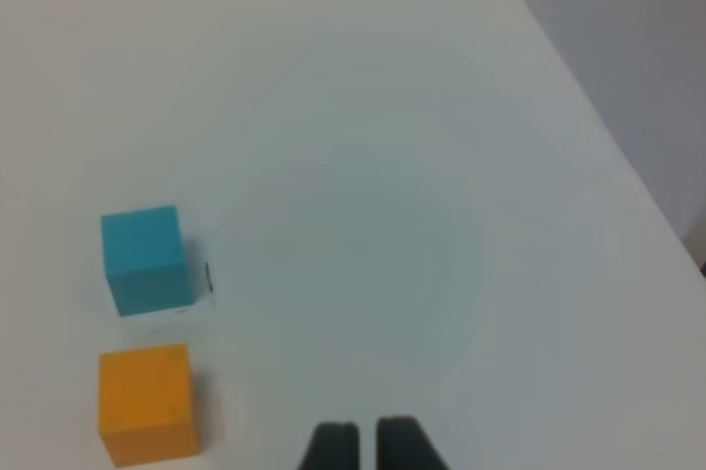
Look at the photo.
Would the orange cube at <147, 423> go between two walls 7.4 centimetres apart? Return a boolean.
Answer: true
